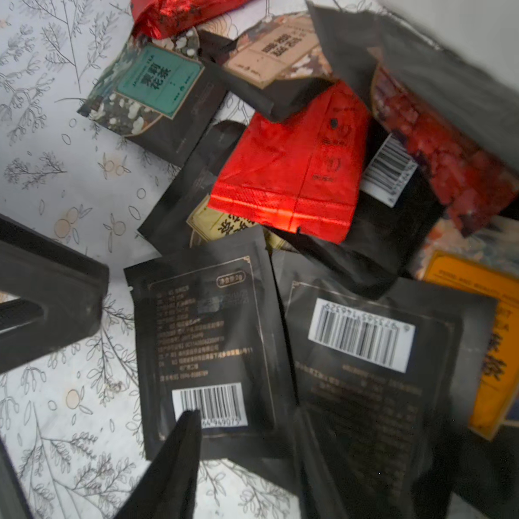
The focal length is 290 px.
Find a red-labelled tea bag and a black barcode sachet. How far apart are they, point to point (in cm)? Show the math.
Red-labelled tea bag: at (290, 175), depth ≈ 10.9 cm
Black barcode sachet: at (356, 332), depth ≈ 11.0 cm
Offset in the image plane ≈ 6.1 cm
Depth offset = 11.0 − 10.9 = 0.1 cm
Straight-line distance = √(offset in the image plane² + depth offset²) = √(6.1² + 0.1²) = 6.1 cm
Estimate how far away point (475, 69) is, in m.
0.122
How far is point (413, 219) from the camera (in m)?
0.105
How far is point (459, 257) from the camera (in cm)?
10.4
